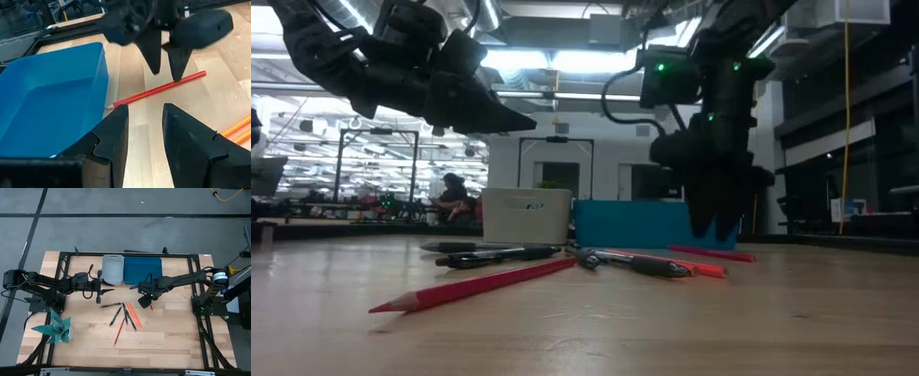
(1) How far is it, along the gripper's heading, from the fingertips to the blue bin seen at (33, 104)? No need to be exact. Use a full sentence.
Solution: Depth-wise, along the approach, the blue bin seen at (33, 104) lies in front of the fingers by 28 cm.
(2) does the gripper need to shift right to line up with the blue bin seen at (33, 104)
Write 1 for yes and 0 for no.
Solution: 0
